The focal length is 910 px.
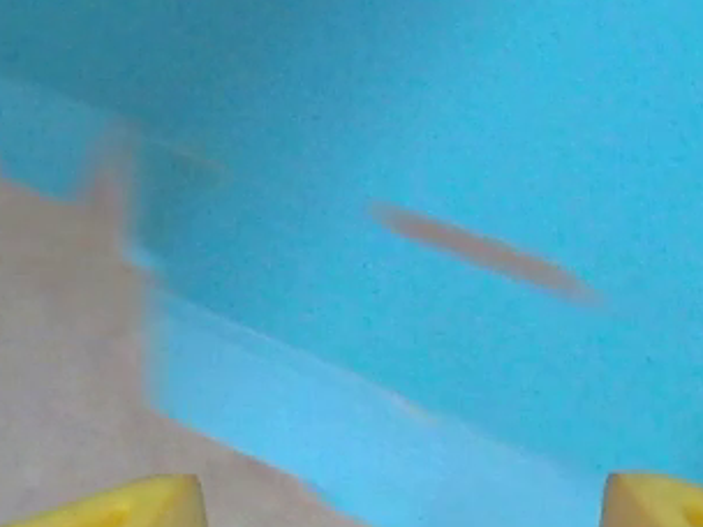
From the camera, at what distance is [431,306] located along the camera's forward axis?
0.162 m

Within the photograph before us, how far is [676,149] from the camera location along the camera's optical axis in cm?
15.8

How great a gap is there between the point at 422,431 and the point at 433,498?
0.52 inches

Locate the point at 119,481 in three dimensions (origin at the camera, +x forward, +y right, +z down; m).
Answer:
(0.285, -0.070, 0.066)

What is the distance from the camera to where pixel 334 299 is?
0.169m

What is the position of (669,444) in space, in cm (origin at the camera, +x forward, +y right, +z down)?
(14.4, 5.0, 2.9)

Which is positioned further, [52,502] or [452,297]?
[52,502]

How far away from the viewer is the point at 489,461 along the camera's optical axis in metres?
0.154

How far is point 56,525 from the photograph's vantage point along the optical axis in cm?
8.2

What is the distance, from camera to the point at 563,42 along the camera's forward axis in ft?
0.564

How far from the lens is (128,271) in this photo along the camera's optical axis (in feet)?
0.989

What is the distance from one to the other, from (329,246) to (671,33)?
7.6cm

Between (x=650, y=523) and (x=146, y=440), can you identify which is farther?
(x=146, y=440)

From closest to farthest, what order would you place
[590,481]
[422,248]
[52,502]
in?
[590,481] → [422,248] → [52,502]

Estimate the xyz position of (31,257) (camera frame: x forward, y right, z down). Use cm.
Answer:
(29.3, -10.1, -0.2)

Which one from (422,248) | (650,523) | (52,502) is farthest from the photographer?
(52,502)

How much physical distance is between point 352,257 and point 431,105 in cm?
3.4

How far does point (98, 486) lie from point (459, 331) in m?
0.166

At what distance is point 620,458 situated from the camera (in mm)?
145

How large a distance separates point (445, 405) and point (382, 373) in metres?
0.013

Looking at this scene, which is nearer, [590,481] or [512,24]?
[590,481]

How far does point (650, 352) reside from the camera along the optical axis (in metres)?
0.149
